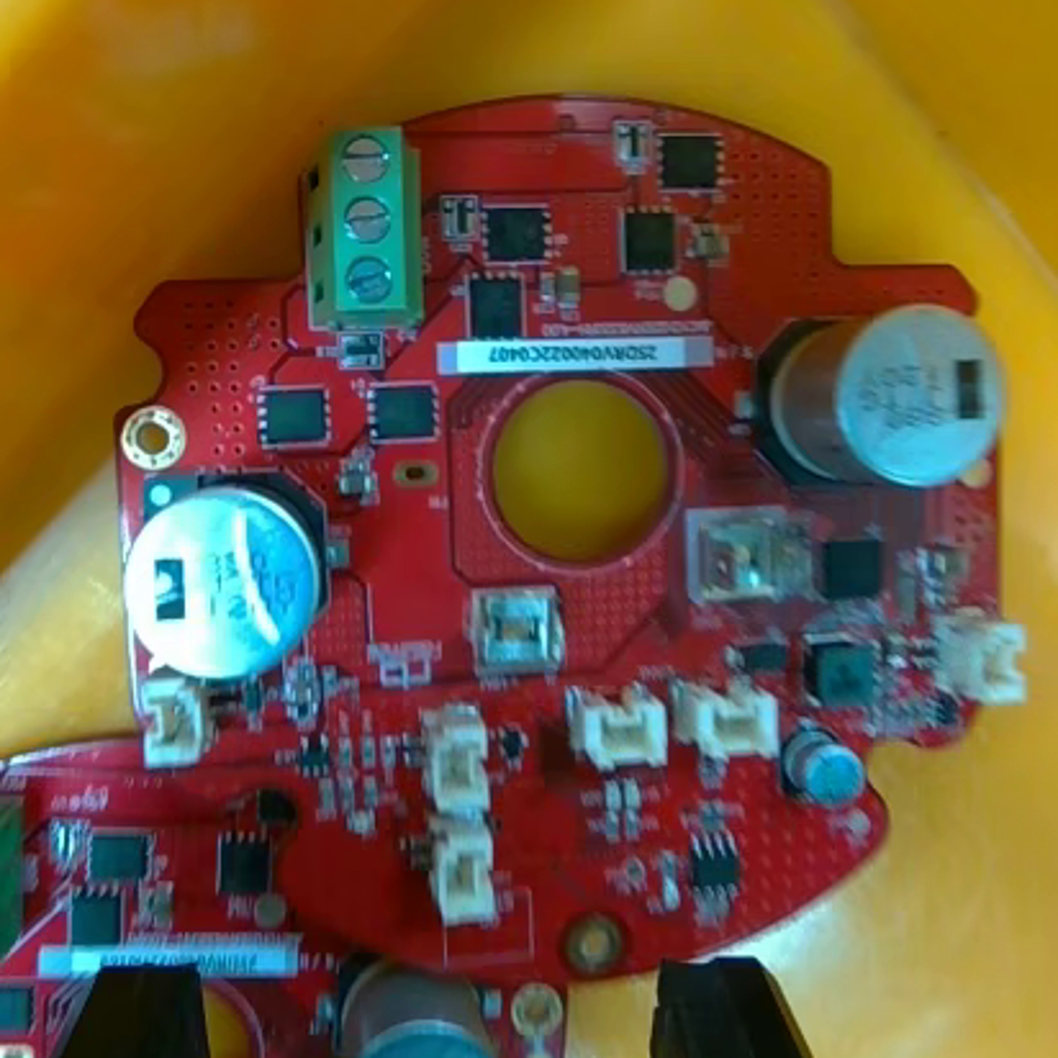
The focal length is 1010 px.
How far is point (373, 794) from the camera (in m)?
0.10
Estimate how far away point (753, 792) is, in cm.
10.7
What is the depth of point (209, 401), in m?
0.10
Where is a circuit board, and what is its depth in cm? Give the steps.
Position in the image: (448, 733)
Edge pixels: (527, 102), (605, 974)
Span in pixels = sqrt((605 - 527)**2 + (974 - 102)**2) = 875 px
True span ~ 9.0 cm
Depth = focal length * true span / span in pixels = 1010 * 9.0 / 875 = 10.4 cm
